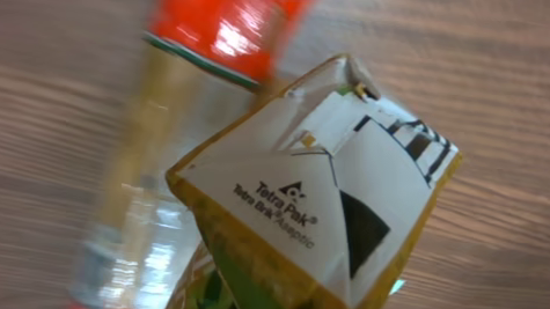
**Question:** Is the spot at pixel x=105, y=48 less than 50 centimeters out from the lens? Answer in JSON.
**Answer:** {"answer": true}

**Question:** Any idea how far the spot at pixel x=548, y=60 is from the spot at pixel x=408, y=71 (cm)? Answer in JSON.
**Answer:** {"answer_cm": 11.1}

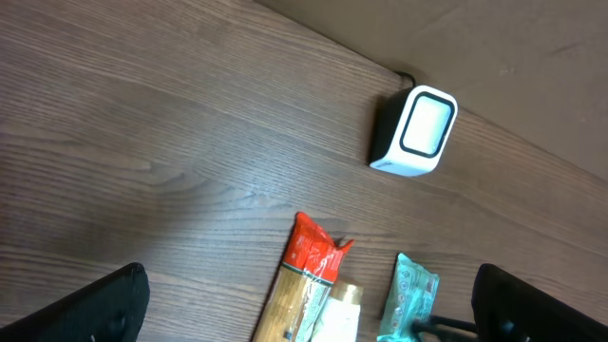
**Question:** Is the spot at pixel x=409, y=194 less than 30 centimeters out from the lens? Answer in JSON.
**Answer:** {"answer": false}

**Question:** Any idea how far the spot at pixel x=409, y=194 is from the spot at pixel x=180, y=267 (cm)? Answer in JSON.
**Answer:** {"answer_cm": 36.4}

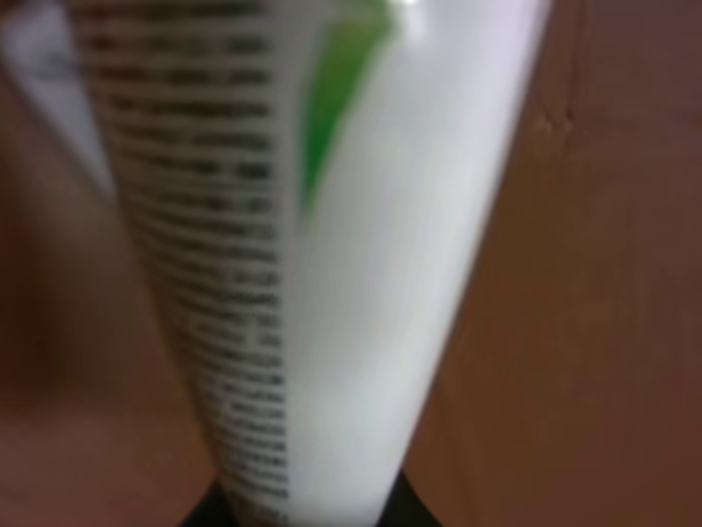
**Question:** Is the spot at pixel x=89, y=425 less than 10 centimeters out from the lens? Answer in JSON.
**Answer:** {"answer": false}

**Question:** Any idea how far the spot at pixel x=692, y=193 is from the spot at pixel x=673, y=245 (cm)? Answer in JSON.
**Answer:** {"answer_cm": 3.1}

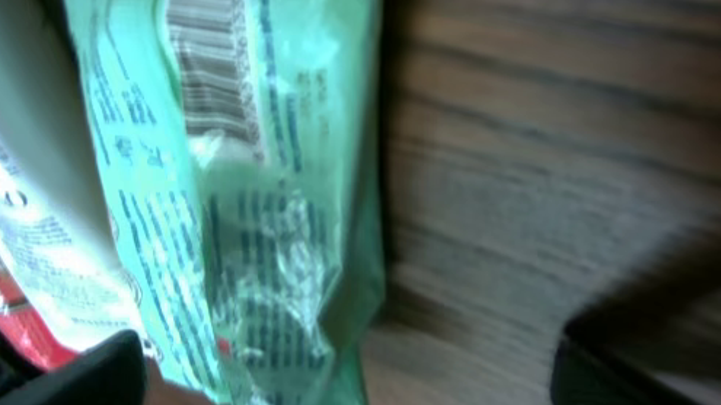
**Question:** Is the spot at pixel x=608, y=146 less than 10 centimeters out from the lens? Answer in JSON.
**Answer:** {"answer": true}

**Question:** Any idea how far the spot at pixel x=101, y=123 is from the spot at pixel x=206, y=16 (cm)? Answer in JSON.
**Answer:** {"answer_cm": 4.0}

